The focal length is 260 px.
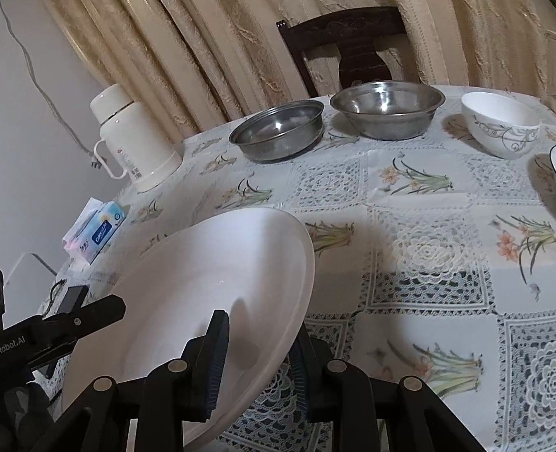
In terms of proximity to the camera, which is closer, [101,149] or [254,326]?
[254,326]

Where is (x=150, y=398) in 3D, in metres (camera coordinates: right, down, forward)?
(-0.036, 0.048, 0.053)

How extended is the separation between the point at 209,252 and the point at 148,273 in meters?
0.067

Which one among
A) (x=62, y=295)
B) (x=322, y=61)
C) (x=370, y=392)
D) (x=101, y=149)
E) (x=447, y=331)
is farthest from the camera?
(x=101, y=149)

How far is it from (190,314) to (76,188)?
1050 millimetres

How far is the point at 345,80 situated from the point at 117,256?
2.490 feet

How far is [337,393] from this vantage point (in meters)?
0.064

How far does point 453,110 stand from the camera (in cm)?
32.0

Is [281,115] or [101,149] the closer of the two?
[281,115]

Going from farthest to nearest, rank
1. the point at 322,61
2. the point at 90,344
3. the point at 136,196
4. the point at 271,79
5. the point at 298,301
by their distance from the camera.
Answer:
1. the point at 271,79
2. the point at 322,61
3. the point at 136,196
4. the point at 90,344
5. the point at 298,301

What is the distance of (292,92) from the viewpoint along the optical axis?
780mm

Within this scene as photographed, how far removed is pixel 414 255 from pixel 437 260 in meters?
0.019

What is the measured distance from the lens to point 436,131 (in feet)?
0.953

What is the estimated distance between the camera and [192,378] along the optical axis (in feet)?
0.226

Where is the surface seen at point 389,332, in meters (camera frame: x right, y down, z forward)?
(0.072, 0.066, 0.142)

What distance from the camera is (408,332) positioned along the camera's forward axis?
136 mm

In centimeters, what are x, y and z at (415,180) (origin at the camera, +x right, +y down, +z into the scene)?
(14.2, -5.0, 23.5)

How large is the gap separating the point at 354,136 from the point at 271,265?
0.268 meters

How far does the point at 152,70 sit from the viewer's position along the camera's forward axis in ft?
2.372

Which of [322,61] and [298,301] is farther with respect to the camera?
[322,61]

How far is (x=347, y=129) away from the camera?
0.362 m

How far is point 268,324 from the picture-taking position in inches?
5.16

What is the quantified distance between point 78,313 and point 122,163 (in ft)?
1.453
